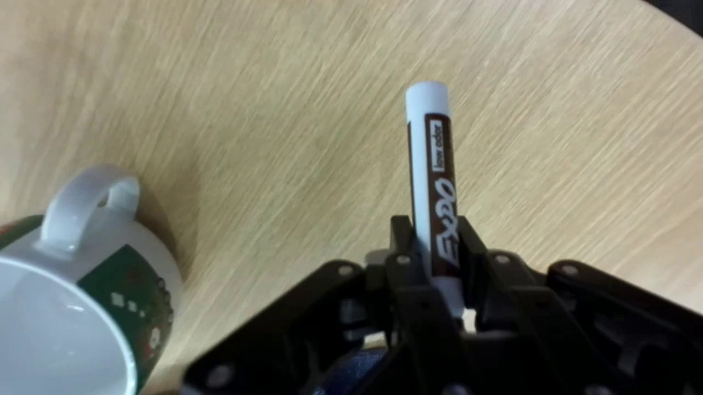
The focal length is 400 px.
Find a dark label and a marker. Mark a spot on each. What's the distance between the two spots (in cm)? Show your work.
Dark label: pixel (438, 122), depth ≈ 16.5 cm
Marker: pixel (435, 220), depth ≈ 15.2 cm
Gap across the image ≈ 4.0 cm
Depth gap = 16.5 - 15.2 = 1.3 cm
Total distance = √(gap across the image² + depth gap²) = √(4.0² + 1.3²) = 4.2 cm
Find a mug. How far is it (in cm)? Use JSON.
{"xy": [91, 284], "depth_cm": 18.8}
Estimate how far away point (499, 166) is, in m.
0.251
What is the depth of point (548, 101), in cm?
23.7
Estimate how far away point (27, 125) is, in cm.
24.6
